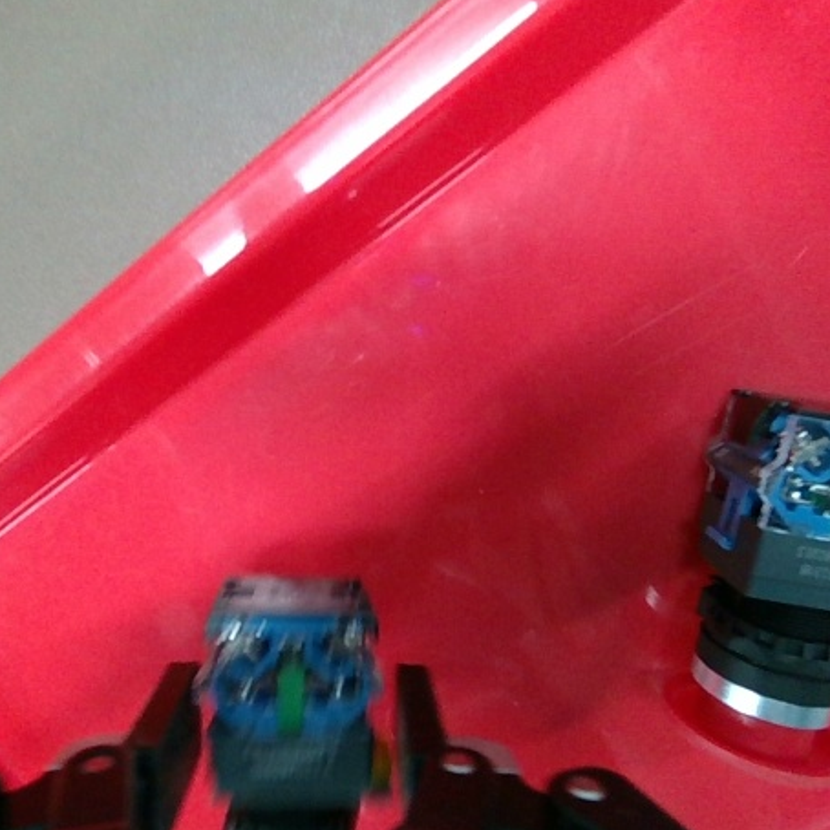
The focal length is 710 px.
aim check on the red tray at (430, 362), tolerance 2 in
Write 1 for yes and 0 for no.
0
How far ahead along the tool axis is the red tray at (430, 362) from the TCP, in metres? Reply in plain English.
For the fingertips to be even with the red tray at (430, 362), the arm must advance 0.009 m.
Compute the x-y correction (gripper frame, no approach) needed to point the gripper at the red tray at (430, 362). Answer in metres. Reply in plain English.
Aligning the claw with the red tray at (430, 362) in gripper coordinates takes 0.031 m right and 0.079 m up.
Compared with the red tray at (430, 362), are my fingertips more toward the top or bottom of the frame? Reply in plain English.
The fingertips are closer to the bottom edge than the red tray at (430, 362).
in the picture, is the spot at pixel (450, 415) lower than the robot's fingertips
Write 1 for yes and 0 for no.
0.
